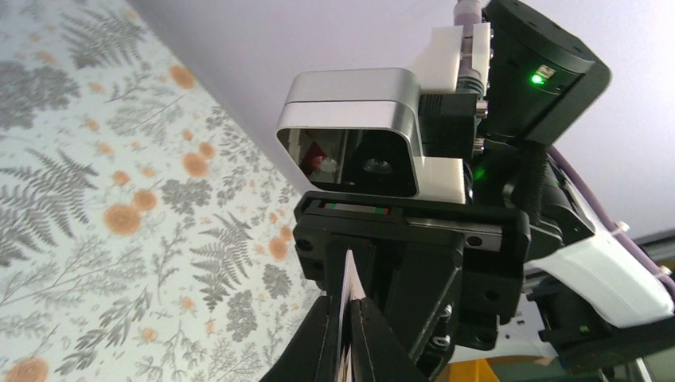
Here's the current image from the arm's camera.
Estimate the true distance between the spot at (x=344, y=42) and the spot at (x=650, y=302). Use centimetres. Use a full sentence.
The real-world distance between the spot at (x=344, y=42) and the spot at (x=650, y=302) is approximately 52.9 cm.

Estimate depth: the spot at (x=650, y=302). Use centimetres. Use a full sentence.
The spot at (x=650, y=302) has a depth from the camera of 30.0 cm.

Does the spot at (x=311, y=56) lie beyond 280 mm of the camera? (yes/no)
yes

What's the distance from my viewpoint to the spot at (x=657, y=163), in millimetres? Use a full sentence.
From the lens, the spot at (x=657, y=163) is about 583 mm away.

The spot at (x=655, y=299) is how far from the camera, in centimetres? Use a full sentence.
The spot at (x=655, y=299) lies at roughly 29.7 cm from the camera.

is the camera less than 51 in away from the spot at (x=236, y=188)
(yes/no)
yes

